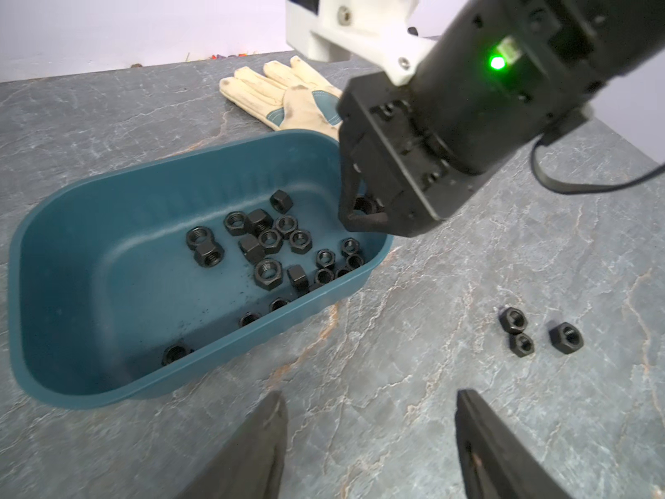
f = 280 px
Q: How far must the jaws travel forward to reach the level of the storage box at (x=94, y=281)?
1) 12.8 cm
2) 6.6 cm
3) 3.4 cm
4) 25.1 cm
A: 1)
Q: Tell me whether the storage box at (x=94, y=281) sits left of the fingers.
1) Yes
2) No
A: 1)
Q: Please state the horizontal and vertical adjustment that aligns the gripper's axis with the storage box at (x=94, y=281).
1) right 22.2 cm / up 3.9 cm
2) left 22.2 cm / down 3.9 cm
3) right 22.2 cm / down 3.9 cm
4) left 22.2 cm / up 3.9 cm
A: 2)
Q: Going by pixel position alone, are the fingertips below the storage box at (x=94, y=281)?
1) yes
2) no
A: 1)
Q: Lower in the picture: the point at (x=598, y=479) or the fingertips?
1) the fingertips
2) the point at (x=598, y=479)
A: 2)
